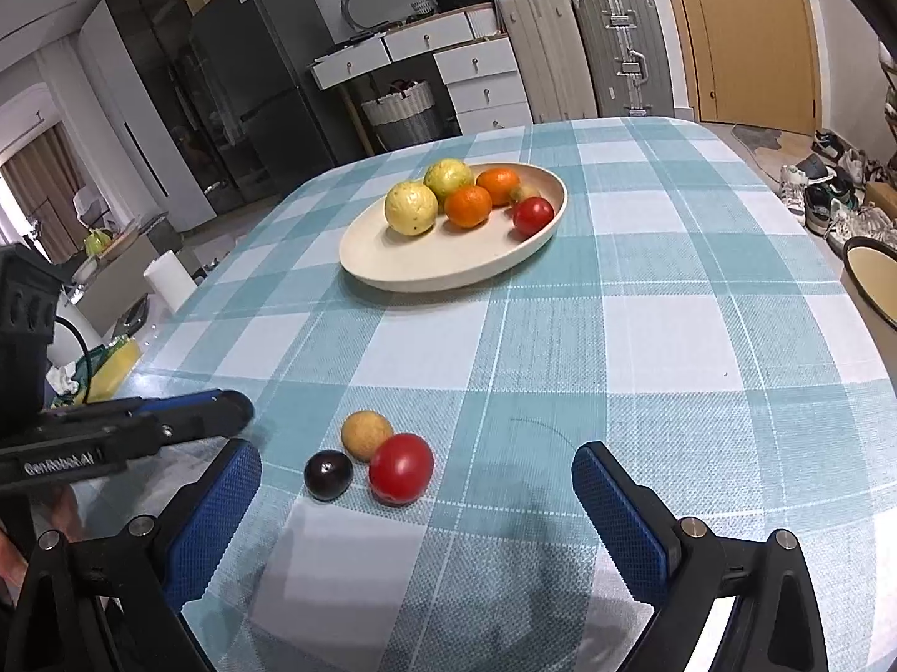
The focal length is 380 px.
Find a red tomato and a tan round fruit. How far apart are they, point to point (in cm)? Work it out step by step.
Red tomato: at (402, 461), depth ≈ 15.4 cm
Tan round fruit: at (364, 430), depth ≈ 17.7 cm
Difference in the image plane ≈ 2.0 cm
Depth difference = 17.7 - 15.4 = 2.3 cm
Straight-line distance = sqrt(difference in the image plane^2 + depth difference^2) = sqrt(2.0^2 + 2.3^2) = 3.0 cm
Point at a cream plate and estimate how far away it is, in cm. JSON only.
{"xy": [447, 256], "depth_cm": 29.4}
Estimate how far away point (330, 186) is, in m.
0.571
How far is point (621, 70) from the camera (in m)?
1.059
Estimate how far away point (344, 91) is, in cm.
163.2
